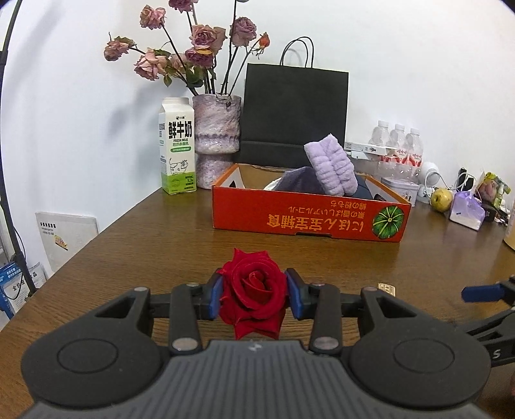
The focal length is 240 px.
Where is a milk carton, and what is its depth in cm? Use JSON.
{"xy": [176, 114], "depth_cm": 49.4}
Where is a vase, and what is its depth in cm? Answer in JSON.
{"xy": [217, 112], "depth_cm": 52.5}
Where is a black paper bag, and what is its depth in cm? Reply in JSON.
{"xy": [292, 106], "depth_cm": 53.0}
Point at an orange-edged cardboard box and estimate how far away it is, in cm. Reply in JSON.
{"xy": [242, 207], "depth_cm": 36.5}
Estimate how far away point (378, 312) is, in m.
0.074
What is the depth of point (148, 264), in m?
0.280
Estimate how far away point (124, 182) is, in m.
0.723
